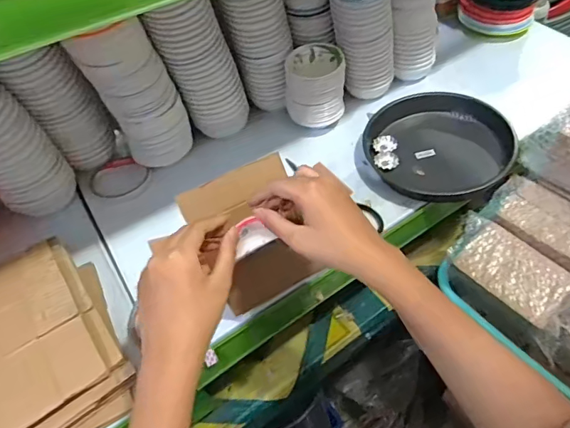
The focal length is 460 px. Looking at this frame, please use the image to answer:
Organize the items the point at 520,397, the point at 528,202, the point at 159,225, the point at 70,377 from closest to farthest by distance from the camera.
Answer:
the point at 520,397 → the point at 70,377 → the point at 528,202 → the point at 159,225

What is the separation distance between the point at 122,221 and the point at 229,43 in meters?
0.299

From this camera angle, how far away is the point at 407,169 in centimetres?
65.0

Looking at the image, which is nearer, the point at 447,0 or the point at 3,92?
the point at 3,92

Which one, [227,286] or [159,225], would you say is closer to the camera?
[227,286]

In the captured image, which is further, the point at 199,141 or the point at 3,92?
the point at 199,141

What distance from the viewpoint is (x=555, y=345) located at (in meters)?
0.509

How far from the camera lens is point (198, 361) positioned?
0.394 m

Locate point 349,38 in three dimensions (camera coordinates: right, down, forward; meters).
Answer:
(0.100, -0.266, 0.679)

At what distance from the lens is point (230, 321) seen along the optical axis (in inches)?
21.17

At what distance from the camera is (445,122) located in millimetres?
690

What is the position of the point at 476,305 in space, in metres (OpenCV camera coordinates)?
(0.268, 0.127, 0.612)

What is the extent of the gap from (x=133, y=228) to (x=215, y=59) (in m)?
0.271

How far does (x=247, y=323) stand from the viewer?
1.815 ft

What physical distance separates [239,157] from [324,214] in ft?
1.306

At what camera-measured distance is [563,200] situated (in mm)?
591

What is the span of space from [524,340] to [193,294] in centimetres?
42.7

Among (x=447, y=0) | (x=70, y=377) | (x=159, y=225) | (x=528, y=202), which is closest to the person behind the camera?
(x=70, y=377)

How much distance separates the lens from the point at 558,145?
56.2cm

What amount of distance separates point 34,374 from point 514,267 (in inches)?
21.17

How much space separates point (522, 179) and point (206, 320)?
1.588 feet

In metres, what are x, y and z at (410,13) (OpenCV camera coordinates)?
(0.203, -0.320, 0.700)

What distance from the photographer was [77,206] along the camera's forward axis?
2.340ft
